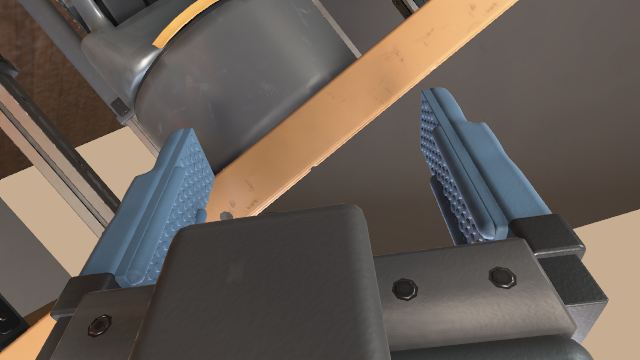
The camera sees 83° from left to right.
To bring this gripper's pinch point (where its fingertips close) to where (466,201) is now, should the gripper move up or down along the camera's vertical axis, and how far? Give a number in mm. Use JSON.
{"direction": "down", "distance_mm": 25}

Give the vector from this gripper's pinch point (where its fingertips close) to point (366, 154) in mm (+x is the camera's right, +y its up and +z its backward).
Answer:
(230, 105, -1591)

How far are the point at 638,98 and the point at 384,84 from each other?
4.356ft

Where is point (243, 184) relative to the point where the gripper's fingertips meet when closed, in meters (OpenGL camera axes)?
(-0.037, -0.021, -0.040)

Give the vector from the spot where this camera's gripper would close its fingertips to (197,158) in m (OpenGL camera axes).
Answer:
(-0.047, -0.010, 0.006)

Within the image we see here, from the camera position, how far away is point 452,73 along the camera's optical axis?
1.36 meters

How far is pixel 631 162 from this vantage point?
120.0cm

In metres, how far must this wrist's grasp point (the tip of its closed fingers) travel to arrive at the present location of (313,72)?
0.06

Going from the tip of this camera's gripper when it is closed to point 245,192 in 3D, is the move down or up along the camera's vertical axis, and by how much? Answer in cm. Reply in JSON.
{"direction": "down", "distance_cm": 2.6}

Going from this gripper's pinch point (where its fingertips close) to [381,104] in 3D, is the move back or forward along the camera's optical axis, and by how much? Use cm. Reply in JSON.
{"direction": "forward", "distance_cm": 4.1}

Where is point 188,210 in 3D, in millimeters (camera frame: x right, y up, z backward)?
(-50, -12, -136)

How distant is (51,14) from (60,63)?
154.8cm

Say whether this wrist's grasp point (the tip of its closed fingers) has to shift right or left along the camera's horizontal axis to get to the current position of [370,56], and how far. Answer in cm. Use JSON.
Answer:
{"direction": "right", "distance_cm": 3.2}

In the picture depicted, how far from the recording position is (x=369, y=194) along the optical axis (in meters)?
1.86

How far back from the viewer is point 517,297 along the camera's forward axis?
6.3cm

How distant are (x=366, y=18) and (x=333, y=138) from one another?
1.39m

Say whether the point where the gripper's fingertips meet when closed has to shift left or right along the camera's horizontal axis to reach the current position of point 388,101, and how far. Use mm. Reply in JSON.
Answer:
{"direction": "right", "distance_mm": 42}

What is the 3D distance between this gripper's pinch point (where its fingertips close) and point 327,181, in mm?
1817

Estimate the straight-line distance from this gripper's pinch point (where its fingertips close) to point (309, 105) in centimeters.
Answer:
4.5

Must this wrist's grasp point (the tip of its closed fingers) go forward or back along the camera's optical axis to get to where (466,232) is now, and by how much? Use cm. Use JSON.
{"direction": "back", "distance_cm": 4.7}
